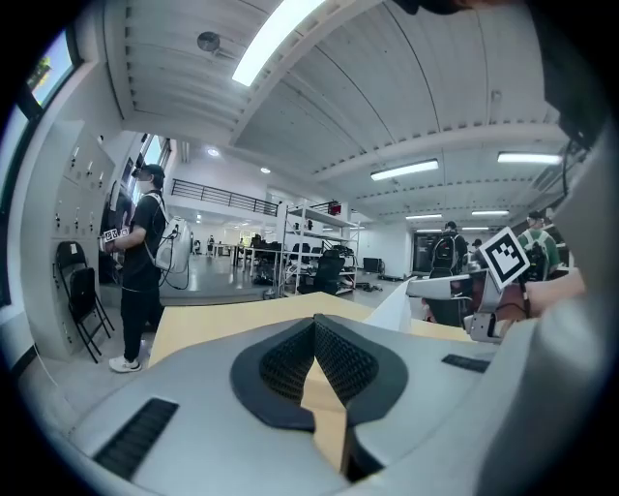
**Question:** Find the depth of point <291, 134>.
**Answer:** About 191.5 centimeters.

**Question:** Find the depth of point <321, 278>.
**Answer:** About 237.6 centimeters.

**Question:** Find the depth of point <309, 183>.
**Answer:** About 319.3 centimeters.

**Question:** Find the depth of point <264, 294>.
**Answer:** About 243.8 centimeters.

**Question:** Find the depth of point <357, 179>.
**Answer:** About 316.2 centimeters.

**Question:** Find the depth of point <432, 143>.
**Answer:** About 143.7 centimeters.

